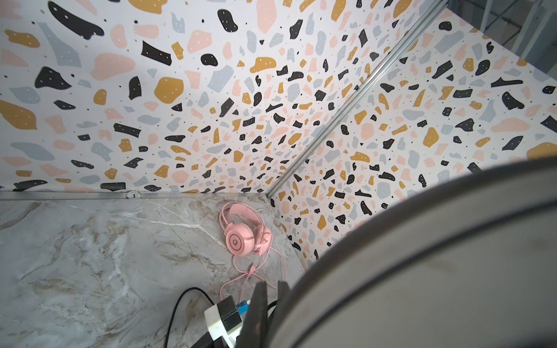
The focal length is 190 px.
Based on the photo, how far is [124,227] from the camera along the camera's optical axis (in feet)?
1.692

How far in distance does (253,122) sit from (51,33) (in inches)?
17.33

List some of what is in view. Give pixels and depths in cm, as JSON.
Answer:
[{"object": "pink headphones", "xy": [240, 238], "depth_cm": 63.1}]

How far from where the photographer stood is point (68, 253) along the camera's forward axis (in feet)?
1.365

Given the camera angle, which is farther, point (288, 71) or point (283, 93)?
point (283, 93)

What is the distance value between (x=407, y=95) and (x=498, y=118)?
25.0 centimetres

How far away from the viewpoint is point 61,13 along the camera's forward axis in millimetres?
289

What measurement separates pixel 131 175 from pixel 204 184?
240 millimetres

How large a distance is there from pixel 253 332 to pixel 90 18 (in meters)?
0.468

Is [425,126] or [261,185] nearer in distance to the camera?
[425,126]

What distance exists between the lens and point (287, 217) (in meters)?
1.009

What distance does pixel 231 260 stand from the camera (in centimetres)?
65.9

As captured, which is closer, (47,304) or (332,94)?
(47,304)

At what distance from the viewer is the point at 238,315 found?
11.59 inches

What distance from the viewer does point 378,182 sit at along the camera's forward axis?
2.496 feet

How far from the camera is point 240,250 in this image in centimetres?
64.0

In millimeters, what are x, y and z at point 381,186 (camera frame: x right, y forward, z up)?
(412, 753, -14)

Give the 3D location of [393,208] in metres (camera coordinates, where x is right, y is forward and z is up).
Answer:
(0.037, 0.060, -0.007)
